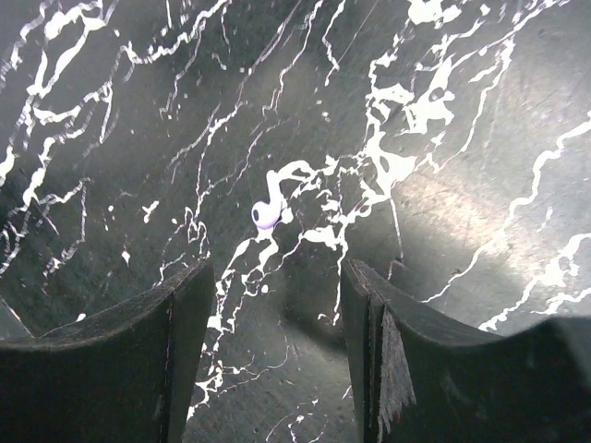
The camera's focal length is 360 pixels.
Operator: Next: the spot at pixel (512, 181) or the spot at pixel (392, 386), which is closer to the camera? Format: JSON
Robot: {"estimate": "spot at pixel (392, 386)"}
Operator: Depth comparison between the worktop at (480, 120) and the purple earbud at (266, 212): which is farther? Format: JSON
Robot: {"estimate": "purple earbud"}
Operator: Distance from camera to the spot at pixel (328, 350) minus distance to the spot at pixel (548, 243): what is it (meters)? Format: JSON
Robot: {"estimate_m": 0.028}
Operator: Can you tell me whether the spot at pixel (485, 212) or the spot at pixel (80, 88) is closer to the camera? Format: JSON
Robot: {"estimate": "spot at pixel (485, 212)"}
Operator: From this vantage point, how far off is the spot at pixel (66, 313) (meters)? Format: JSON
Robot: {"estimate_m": 0.249}
